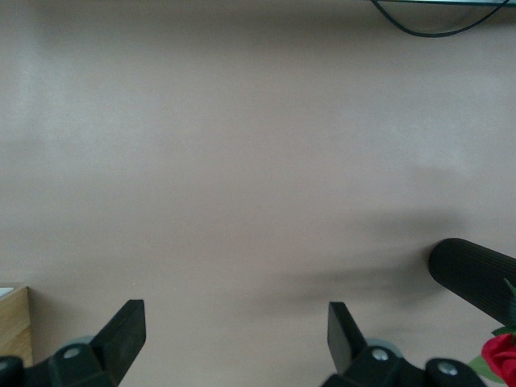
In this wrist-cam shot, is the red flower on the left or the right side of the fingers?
right
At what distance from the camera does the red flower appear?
31.6 cm
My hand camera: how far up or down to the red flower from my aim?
11.7 cm down
